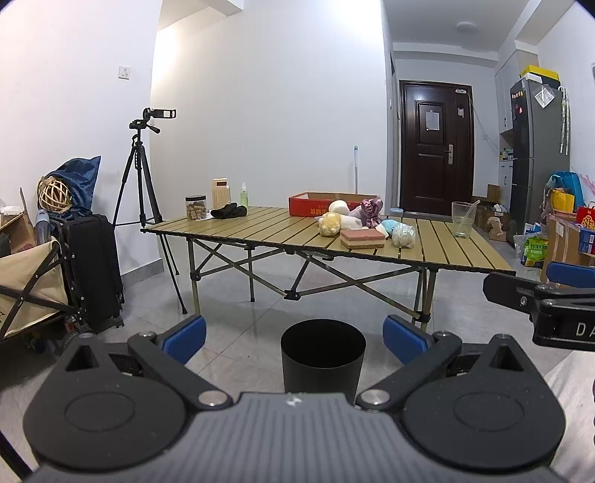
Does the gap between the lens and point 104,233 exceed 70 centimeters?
yep

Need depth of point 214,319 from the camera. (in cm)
126.2 centimeters, roughly.

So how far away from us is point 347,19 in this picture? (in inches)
About 68.7 inches from the camera.

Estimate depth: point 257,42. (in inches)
Estimated at 83.3 inches.

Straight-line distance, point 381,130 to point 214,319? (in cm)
Best guess: 180.9 centimeters.

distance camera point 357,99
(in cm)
Point 357,99 sits about 196.4 centimeters away.

